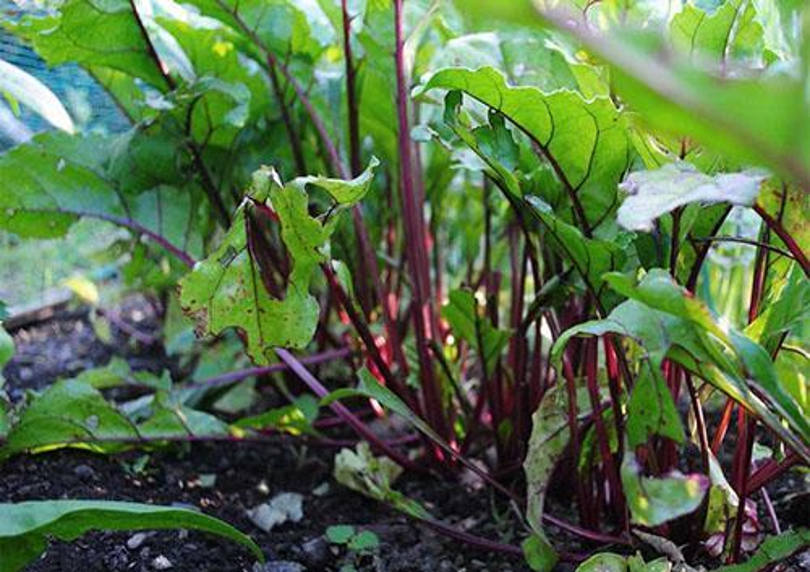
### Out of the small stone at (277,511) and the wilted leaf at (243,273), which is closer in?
the wilted leaf

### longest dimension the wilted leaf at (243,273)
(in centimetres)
13.6 centimetres

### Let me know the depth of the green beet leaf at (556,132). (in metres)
0.800 metres

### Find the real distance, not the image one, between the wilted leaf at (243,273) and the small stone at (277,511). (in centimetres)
25.2 centimetres

